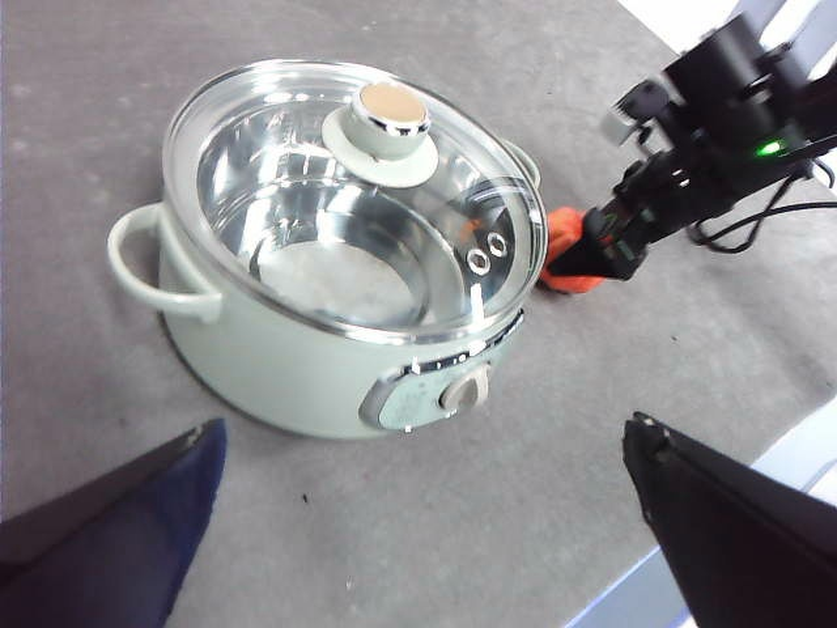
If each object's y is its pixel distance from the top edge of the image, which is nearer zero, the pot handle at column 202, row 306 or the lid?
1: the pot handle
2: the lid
2

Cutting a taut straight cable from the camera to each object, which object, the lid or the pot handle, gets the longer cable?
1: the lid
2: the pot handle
1

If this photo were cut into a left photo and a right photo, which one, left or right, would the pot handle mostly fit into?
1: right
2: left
2

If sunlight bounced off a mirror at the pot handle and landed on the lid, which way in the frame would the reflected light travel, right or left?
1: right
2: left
1

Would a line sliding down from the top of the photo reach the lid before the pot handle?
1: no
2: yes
2

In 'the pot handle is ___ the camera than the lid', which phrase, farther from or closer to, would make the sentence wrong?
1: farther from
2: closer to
1

